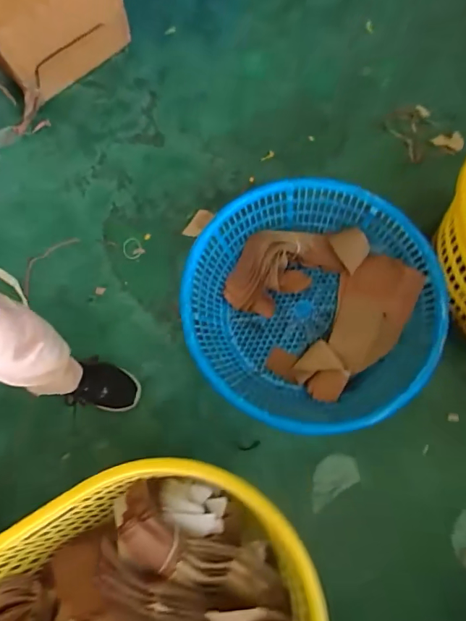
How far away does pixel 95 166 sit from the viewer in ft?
3.591

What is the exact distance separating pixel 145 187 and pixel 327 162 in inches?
19.33

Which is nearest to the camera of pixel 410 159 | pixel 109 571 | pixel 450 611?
pixel 109 571

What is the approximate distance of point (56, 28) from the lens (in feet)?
3.351

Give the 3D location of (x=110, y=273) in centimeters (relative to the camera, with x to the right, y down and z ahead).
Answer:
(-30.0, -8.9, 101.5)

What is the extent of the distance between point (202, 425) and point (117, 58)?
1.028 m

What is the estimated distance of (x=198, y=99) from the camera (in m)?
1.167

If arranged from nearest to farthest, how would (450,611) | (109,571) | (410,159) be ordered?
1. (109,571)
2. (450,611)
3. (410,159)

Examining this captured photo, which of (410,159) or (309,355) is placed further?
(410,159)

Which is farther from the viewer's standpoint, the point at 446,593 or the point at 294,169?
the point at 294,169

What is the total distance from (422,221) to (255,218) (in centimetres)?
44.3

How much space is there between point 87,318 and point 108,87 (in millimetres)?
661

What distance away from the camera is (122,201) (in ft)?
3.501

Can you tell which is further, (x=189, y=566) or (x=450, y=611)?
(x=450, y=611)

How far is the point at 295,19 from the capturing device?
1.255 m

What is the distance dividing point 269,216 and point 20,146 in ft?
2.288

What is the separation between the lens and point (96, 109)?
113.9cm

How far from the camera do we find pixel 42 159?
3.639ft

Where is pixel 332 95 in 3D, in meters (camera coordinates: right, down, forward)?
(0.278, -0.600, 1.162)

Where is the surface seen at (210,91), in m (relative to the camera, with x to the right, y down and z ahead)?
(-0.065, -0.620, 1.177)

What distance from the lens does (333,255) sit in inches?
39.02

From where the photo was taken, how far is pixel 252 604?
609 mm

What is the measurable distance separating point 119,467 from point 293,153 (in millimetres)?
903
